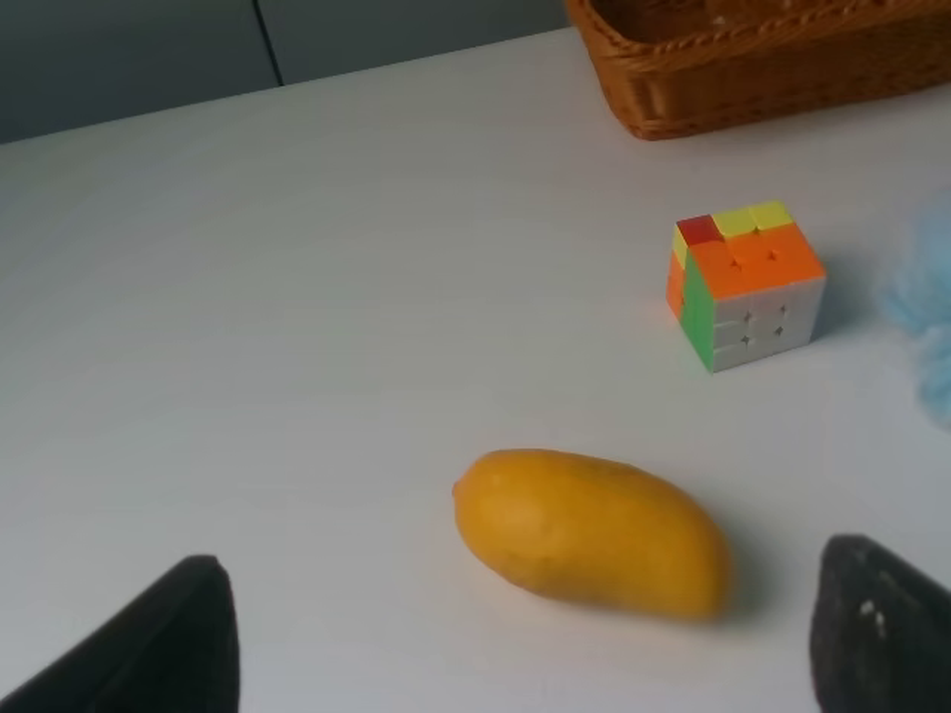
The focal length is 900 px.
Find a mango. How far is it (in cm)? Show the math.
Position in the image: (575, 528)
Edges: (455, 509), (728, 551)
Apparent size = √((728 − 455)² + (551 − 509)²) = 276 px
Physical size ≈ 11.6 cm
Depth = focal length × physical size ÷ apparent size = 900 × 11.6 ÷ 276 = 37.8 cm
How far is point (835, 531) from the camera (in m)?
0.416
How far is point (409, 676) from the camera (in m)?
0.391
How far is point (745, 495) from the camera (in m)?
0.430
